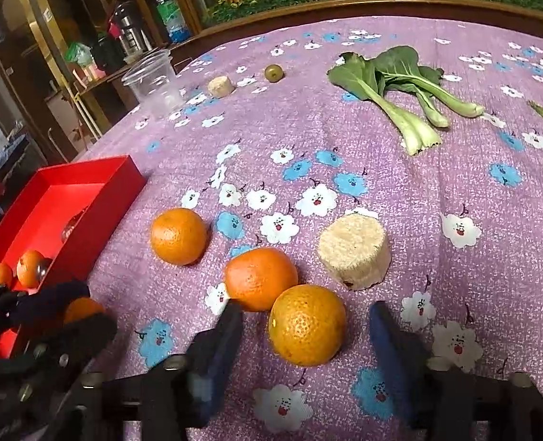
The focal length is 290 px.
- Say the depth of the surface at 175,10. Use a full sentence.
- From the viewpoint of this photo, the surface at 175,10 is 1114 millimetres away.
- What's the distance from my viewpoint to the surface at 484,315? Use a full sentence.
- Relative to the camera, the surface at 484,315 sits at a depth of 100 millimetres.
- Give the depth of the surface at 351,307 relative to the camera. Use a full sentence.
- The camera is separated from the surface at 351,307 by 127 millimetres.
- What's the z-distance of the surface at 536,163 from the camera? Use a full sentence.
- The depth of the surface at 536,163 is 141 millimetres.
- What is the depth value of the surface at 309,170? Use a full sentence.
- Looking through the camera, the surface at 309,170 is about 194 millimetres away.
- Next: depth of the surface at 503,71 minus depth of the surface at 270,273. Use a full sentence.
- Subtracting the depth of the surface at 270,273 from that of the surface at 503,71 gives 111 millimetres.
